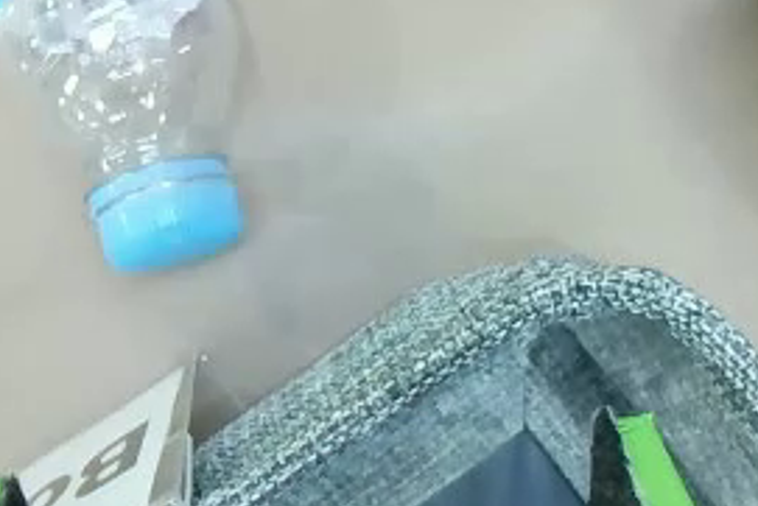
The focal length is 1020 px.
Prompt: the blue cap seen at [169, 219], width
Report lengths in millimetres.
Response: about 32 millimetres

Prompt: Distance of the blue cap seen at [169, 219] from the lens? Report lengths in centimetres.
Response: about 21.9 centimetres

